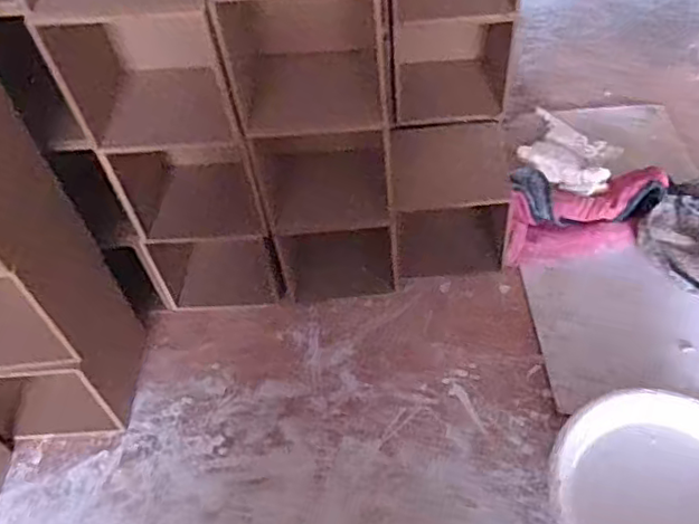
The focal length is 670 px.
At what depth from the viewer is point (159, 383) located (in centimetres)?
65.1

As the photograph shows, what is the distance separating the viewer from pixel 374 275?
688 mm

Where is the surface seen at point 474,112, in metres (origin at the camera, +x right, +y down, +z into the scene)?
(0.128, -0.150, 0.678)

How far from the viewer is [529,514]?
0.532 metres

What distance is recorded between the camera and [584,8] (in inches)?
37.99

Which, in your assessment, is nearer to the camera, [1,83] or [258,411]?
[1,83]

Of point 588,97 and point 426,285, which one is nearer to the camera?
point 426,285

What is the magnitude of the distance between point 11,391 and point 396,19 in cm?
48.9

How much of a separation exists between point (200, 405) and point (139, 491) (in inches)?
3.56

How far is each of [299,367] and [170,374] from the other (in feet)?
0.406

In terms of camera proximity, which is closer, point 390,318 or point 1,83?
point 1,83

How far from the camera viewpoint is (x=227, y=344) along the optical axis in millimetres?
678

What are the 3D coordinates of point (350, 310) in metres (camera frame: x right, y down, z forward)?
(0.003, 0.050, 0.682)

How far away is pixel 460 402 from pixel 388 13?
13.68 inches

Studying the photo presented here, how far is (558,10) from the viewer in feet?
3.140

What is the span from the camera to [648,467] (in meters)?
0.519

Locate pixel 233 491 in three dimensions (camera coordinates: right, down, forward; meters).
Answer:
(-0.098, 0.197, 0.574)

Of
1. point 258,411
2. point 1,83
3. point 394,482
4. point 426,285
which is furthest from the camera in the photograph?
point 426,285

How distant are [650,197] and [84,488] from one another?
0.615m

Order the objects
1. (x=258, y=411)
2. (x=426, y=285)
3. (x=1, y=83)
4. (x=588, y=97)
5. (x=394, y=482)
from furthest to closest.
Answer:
(x=588, y=97)
(x=426, y=285)
(x=258, y=411)
(x=394, y=482)
(x=1, y=83)

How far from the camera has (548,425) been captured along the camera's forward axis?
1.892 ft

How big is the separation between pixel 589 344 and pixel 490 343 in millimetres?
94

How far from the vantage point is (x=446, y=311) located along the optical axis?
66.4cm
